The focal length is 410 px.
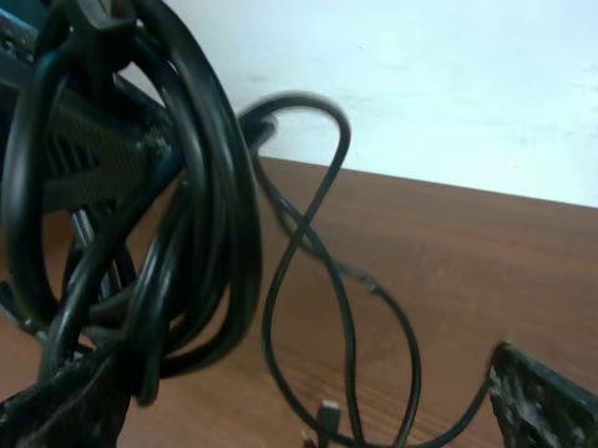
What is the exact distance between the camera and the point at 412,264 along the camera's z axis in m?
0.56

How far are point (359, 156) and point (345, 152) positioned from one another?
36 mm

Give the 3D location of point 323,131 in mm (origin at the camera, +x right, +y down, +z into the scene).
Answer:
(45, -169, 736)

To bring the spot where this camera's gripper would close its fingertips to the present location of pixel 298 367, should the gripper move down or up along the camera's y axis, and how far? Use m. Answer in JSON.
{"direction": "down", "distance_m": 0.136}

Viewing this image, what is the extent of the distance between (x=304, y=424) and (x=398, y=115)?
1.535ft

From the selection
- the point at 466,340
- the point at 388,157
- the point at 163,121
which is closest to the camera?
the point at 163,121

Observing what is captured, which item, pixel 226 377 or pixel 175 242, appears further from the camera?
pixel 226 377

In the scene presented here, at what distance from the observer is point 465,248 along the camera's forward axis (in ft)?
1.86

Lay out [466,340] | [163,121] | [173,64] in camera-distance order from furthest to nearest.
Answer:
1. [466,340]
2. [163,121]
3. [173,64]

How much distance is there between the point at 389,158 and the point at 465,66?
204mm

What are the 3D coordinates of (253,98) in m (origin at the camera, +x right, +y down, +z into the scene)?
(-0.085, -0.237, 0.768)

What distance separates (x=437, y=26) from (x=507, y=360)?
54.6 centimetres

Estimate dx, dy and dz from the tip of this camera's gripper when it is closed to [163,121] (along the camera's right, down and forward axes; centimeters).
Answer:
(-3.9, -6.1, 1.2)

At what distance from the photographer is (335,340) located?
1.633 ft

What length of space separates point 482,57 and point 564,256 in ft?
0.94

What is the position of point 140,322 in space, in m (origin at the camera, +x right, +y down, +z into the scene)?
(-0.037, 0.023, 0.095)

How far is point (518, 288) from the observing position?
0.50 m

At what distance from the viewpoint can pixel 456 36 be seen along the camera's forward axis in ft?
1.71

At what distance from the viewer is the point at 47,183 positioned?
0.12 meters

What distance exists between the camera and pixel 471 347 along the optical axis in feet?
1.49

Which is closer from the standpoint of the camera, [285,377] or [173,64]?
[173,64]

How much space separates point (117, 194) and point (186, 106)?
0.136 feet

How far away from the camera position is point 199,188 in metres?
0.09

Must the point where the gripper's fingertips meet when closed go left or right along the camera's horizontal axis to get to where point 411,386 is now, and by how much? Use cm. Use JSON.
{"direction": "right", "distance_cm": 11.9}

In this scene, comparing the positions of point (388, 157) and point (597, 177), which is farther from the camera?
point (388, 157)

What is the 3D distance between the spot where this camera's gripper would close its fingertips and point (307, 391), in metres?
0.39

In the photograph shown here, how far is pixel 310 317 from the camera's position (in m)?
0.53
